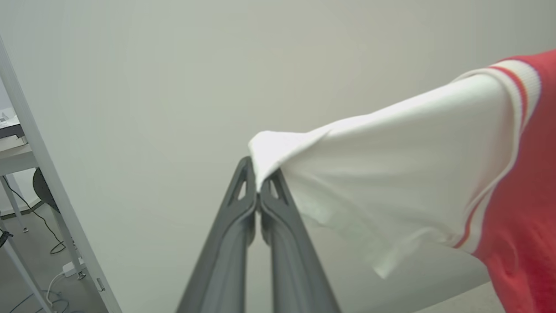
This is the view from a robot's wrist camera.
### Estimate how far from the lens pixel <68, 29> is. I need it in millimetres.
390 millimetres.

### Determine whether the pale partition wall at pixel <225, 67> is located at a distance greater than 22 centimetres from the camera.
Yes.

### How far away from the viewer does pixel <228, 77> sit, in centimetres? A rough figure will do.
46 centimetres.

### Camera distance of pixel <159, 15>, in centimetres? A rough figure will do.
41 centimetres.

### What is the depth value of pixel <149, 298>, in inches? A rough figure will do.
23 inches.

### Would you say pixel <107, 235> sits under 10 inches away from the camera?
No.

